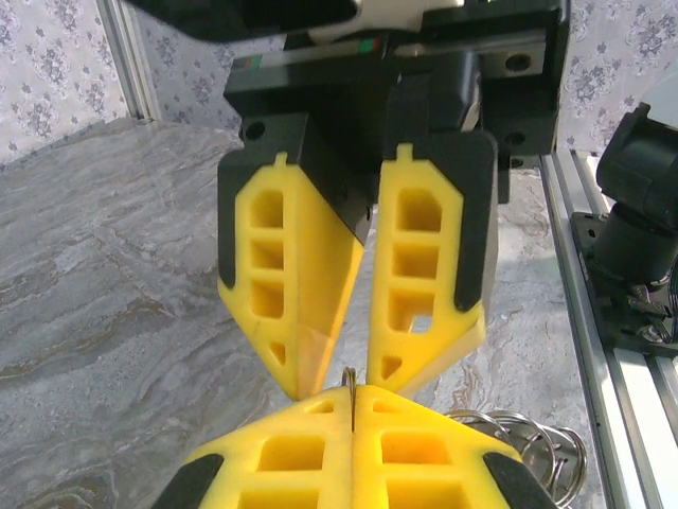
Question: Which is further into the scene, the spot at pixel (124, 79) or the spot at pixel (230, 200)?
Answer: The spot at pixel (124, 79).

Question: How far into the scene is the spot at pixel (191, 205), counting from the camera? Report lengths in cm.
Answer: About 49.4 cm.

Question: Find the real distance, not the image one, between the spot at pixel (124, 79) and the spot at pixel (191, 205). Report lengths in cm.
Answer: About 43.3 cm.

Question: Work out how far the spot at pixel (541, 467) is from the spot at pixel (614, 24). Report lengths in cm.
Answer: About 56.2 cm.

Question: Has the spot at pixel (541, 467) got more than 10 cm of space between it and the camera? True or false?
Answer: True.

